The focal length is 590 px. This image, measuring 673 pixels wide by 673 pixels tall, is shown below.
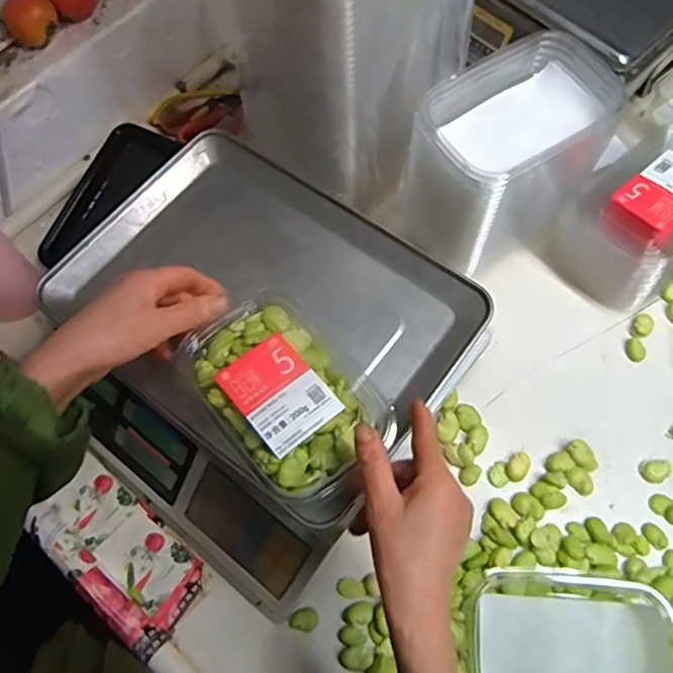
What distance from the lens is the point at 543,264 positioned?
2.075 feet

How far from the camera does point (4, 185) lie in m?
0.635

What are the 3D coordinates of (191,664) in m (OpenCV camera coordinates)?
(-0.123, 0.278, 0.498)

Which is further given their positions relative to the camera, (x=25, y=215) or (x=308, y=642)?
(x=25, y=215)

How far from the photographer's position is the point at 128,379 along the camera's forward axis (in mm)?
476

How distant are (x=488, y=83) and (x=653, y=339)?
0.304m

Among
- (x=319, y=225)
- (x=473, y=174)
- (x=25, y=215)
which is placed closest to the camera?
(x=473, y=174)

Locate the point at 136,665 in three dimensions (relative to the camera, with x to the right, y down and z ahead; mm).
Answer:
(-159, 261, 466)

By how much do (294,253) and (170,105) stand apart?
0.303m

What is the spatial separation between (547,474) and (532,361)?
0.380 feet

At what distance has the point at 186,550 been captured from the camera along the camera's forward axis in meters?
0.531

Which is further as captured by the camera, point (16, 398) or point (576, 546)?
point (576, 546)

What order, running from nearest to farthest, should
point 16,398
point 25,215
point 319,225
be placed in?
point 16,398, point 319,225, point 25,215

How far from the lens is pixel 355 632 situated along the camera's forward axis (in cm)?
49.7

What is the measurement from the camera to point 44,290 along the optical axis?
502 millimetres

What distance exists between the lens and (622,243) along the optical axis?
57.2 centimetres

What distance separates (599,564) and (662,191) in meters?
0.347

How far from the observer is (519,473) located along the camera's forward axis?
21.51 inches

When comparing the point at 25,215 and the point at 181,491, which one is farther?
the point at 25,215

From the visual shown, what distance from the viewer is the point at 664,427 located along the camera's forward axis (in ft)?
1.845

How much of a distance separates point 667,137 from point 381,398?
39.6cm

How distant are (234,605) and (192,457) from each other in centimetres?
14.0

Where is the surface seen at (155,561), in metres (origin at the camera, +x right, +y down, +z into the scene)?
(-0.163, 0.203, 0.528)
